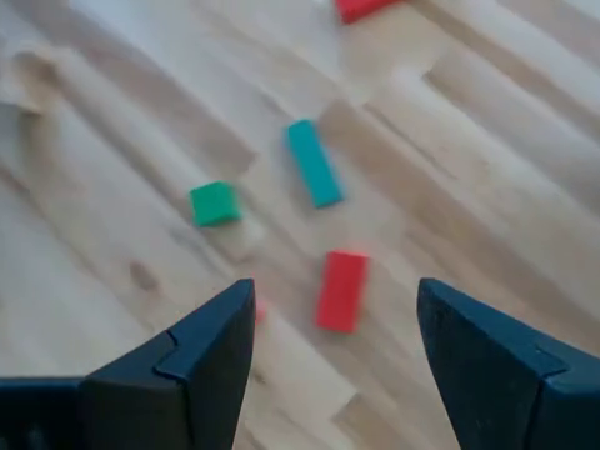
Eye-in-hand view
### Suppose a robot labels objects in order along a horizontal pass, and the green cube at (215,206) gets a later label than the red block at (346,264). Did it start at the right or left?
right

### If the picture were rotated 90 degrees clockwise, would the red block at (346,264) appear above or below the green cube at (215,206)?
below

